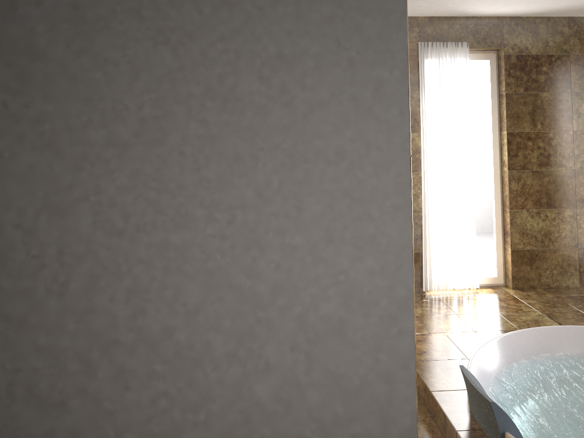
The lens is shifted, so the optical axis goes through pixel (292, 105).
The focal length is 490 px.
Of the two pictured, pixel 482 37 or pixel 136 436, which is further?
pixel 482 37

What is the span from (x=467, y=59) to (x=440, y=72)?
29 cm

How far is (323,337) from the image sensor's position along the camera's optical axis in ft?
1.89

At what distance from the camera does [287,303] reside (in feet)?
1.89

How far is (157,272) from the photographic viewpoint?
1.86 feet

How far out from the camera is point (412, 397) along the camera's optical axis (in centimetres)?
58

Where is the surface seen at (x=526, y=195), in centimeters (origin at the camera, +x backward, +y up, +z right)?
(-451, -82, 214)

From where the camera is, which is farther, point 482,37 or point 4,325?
point 482,37

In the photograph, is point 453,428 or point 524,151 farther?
point 524,151

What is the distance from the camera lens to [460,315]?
3865 mm

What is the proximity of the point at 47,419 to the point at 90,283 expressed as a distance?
15 centimetres

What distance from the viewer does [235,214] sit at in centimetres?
58

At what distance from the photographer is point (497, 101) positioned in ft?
15.2

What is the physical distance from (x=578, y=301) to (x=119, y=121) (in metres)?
4.70

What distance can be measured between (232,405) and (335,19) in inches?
18.3

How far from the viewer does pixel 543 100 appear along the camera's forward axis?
15.0 ft

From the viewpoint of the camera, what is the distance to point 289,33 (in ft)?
1.94

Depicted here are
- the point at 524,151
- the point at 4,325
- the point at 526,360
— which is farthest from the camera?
the point at 524,151

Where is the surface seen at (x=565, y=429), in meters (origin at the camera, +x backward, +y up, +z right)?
(-2.25, -1.48, 1.25)

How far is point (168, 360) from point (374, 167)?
0.32 m

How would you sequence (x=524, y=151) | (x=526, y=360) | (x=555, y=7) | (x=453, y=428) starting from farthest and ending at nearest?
1. (x=524, y=151)
2. (x=555, y=7)
3. (x=526, y=360)
4. (x=453, y=428)

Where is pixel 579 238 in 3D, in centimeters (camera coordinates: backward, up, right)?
(-452, -121, 263)

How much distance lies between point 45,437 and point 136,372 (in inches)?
4.7
